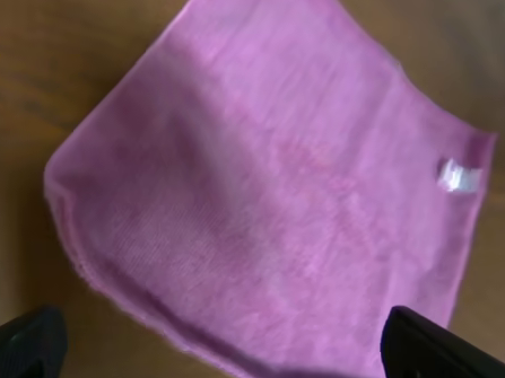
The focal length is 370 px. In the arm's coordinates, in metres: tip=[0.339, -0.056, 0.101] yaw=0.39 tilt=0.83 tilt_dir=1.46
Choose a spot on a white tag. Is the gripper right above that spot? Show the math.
White tag: pixel (460, 178)
Where the gripper would land: (117, 304)
Offset right in the image ≈ 0.328 m
Offset up in the image ≈ 0.116 m
Image right, in the arm's axes = (cos(yaw), sin(yaw)) = (cos(0.39), sin(0.39)) = (0.925, 0.380)
Image up, in the arm's axes = (-sin(yaw), cos(yaw)) = (-0.380, 0.925)
Move = offset right × image right + offset up × image up = 0.328 × (0.925, 0.380) + 0.116 × (-0.380, 0.925) = (0.259, 0.232) m
New position = tip + move = (0.339, -0.056) + (0.259, 0.232) = (0.598, 0.176) m
Length of the move = √(0.259² + 0.232²) = 0.348 m
Lined up (within 0.02 m)? 0.348 ≥ 0.02, so no
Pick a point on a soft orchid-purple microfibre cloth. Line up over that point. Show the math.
Soft orchid-purple microfibre cloth: pixel (261, 221)
Where the gripper would land: (117, 304)
Offset right in the image ≈ 0.090 m
Offset up in the image ≈ 0.052 m
Image right, in the arm's axes = (cos(yaw), sin(yaw)) = (cos(0.39), sin(0.39)) = (0.925, 0.380)
Image up, in the arm's axes = (-sin(yaw), cos(yaw)) = (-0.380, 0.925)
Move = offset right × image right + offset up × image up = 0.090 × (0.925, 0.380) + 0.052 × (-0.380, 0.925) = (0.063, 0.082) m
New position = tip + move = (0.339, -0.056) + (0.063, 0.082) = (0.402, 0.026) m
Length of the move = √(0.063² + 0.082²) = 0.103 m
Lined up before the move (within 0.02 m)? 0.103 ≥ 0.02, so no
